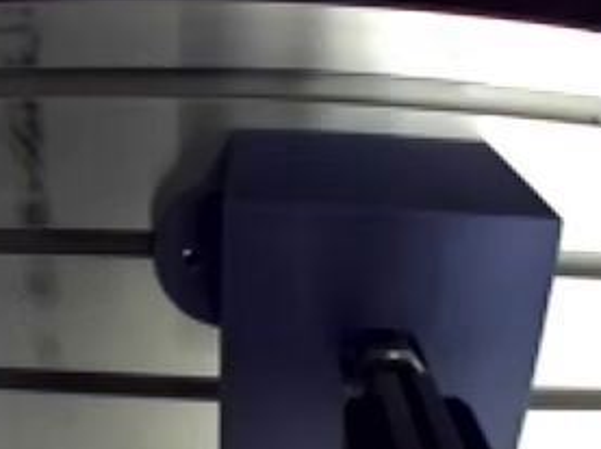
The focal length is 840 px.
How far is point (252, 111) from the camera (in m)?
0.233
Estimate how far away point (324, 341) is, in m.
0.187
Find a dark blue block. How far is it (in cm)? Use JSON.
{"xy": [389, 235], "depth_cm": 17.7}
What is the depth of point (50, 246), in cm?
25.7
